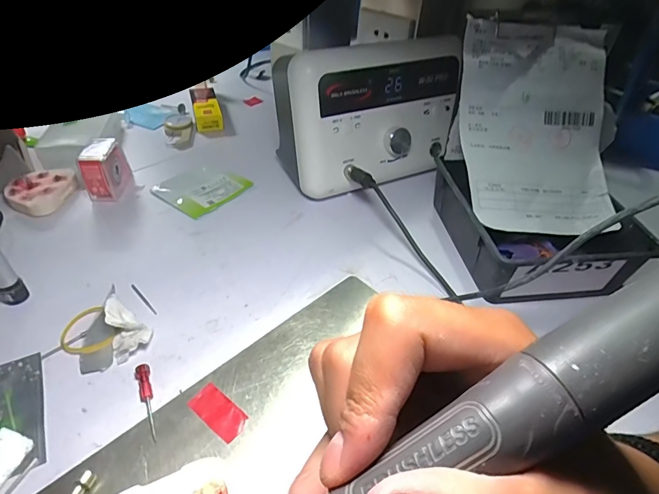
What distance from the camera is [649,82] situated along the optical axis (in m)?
0.61

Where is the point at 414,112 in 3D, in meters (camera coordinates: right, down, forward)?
(0.096, -0.153, 0.478)

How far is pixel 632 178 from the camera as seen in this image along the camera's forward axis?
547mm

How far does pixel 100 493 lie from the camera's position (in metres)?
0.26

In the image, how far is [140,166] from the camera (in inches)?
20.69

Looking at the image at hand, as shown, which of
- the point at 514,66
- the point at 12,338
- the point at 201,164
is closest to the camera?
the point at 12,338

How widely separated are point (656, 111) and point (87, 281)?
0.72 meters

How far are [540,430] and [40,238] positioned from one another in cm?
45.9

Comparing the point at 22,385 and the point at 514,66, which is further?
the point at 514,66

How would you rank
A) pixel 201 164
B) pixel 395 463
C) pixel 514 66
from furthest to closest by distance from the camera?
pixel 201 164
pixel 514 66
pixel 395 463

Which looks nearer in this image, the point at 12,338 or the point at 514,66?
the point at 12,338

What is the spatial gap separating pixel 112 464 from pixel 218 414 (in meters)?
0.07

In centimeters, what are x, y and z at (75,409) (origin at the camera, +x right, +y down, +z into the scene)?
(-17.7, 11.3, 29.3)

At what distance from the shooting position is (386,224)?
45.9cm

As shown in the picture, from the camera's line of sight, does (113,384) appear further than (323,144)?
No

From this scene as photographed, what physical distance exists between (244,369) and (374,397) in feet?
0.72

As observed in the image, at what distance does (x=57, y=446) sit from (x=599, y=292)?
0.45 metres

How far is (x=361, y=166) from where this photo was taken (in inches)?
18.55

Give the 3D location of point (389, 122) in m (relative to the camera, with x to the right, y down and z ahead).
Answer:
(0.066, -0.138, 0.467)

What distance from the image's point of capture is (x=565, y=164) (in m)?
0.41

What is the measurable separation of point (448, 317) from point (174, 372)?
0.25m

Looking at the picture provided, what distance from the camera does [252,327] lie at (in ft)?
1.15

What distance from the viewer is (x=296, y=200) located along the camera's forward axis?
489mm
